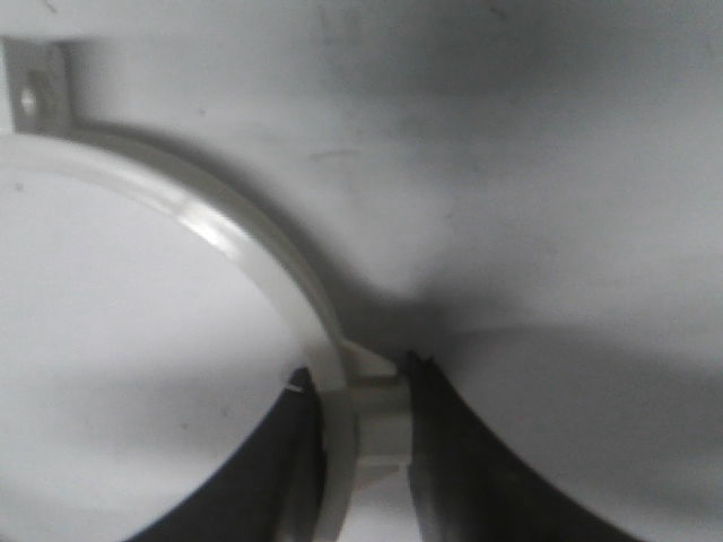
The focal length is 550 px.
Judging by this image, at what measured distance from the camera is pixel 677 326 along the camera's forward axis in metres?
0.124

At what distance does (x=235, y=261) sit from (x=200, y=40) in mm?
45

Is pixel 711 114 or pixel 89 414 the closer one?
pixel 711 114

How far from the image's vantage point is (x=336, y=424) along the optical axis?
106mm

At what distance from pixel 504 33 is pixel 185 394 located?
10.5 cm

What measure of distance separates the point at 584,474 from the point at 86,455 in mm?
120

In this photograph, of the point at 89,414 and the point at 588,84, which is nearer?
the point at 588,84

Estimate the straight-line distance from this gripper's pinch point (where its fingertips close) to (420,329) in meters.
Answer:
0.021

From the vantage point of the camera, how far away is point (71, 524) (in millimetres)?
141

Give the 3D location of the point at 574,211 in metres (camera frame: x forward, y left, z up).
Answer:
(0.118, -0.046, 0.010)

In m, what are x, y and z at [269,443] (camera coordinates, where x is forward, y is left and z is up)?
(0.084, 0.013, -0.028)

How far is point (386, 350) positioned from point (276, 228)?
3.8 cm

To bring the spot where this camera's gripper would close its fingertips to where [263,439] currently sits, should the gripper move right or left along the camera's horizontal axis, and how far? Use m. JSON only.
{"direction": "left", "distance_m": 0.017}

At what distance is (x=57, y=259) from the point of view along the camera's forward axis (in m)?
0.123

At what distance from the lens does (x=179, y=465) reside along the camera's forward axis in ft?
0.447

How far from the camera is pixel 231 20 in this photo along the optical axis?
0.358 ft

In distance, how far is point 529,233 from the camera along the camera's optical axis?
0.119m

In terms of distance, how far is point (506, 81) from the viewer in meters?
0.111

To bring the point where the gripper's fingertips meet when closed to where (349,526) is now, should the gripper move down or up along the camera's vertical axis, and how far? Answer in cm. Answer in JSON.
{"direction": "down", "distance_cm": 3.5}

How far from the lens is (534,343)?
126 mm

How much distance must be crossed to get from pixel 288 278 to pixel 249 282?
2.4cm

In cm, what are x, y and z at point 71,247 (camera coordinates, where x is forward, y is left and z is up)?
(12.2, 6.2, 0.2)

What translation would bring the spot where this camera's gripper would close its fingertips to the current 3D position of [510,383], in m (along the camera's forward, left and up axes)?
(0.012, -0.032, 0.003)

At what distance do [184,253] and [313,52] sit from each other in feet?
0.166
